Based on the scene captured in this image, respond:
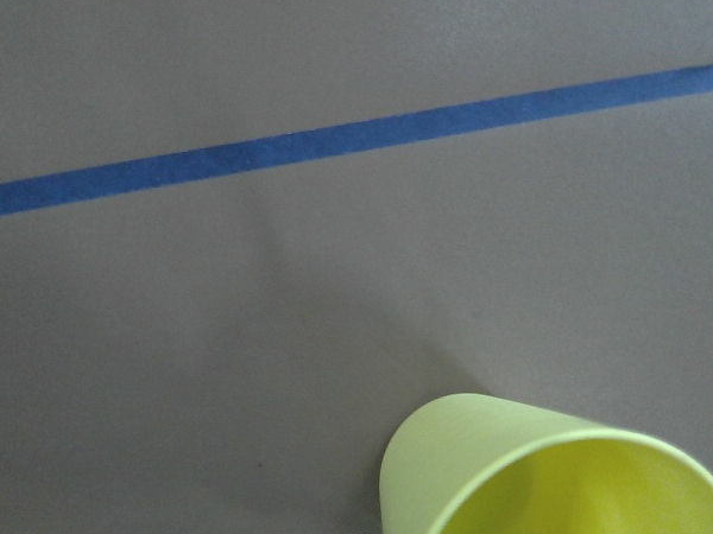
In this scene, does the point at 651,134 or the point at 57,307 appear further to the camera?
the point at 651,134

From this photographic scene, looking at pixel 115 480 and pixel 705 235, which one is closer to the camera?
pixel 115 480

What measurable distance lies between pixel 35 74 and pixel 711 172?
225 mm

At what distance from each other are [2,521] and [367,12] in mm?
194

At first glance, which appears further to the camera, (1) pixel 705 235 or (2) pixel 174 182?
(1) pixel 705 235

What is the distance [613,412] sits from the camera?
19.0cm

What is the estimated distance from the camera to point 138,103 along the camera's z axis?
170mm

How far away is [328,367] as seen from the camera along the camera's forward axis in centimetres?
17.8

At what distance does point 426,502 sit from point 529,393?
0.083 meters

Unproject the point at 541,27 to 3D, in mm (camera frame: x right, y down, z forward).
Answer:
(62, -81, 186)

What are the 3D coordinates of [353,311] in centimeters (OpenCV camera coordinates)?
(-0.1, 1.4, 17.9)

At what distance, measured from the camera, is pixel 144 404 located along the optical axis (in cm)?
17.1

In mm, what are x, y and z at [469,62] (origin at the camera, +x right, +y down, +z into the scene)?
(38, -68, 183)

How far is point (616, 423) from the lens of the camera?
7.51 inches

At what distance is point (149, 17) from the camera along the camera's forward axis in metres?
0.170

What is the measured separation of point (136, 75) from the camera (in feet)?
0.558

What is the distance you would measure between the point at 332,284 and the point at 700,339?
0.435ft

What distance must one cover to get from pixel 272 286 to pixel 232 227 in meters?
0.022

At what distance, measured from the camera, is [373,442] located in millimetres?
180

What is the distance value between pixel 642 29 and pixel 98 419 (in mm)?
221

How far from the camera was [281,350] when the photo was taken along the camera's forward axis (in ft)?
0.576
